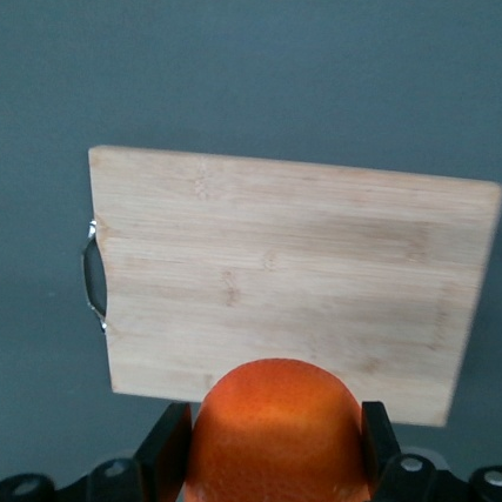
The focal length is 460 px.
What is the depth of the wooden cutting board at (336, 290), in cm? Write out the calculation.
True span ~ 32.8 cm
Edges: (105, 267), (476, 305)
Apparent span = sqrt((476 - 105)**2 + (305 - 267)**2) = 373 px
Distance from the camera = focal length * true span / apparent span = 460 * 32.8 / 373 = 40.5 cm
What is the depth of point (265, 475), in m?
0.138
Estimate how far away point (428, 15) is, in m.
0.328
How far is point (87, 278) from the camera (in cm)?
41.9
